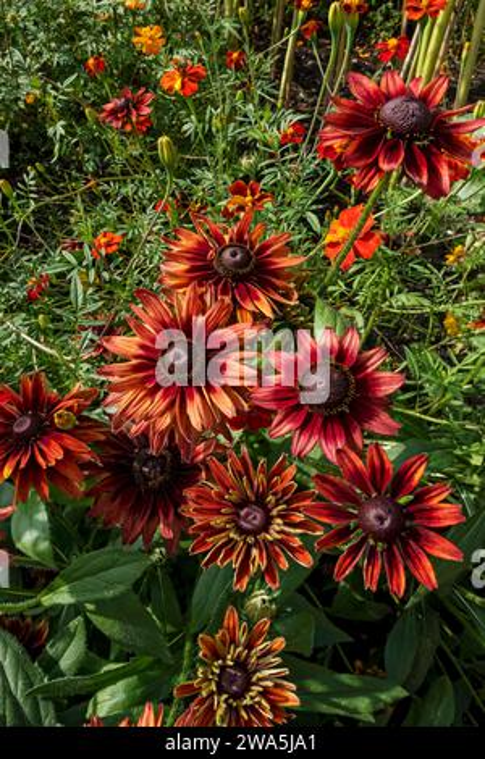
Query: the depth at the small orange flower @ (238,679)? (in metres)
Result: 0.562 metres
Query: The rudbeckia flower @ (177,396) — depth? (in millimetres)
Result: 538 millimetres
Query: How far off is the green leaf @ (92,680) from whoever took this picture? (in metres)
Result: 0.603 metres
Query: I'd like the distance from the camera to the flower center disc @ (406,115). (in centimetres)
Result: 59.7 centimetres
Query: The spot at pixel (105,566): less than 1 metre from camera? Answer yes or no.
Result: Yes
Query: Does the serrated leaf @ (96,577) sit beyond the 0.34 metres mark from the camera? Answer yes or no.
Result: Yes
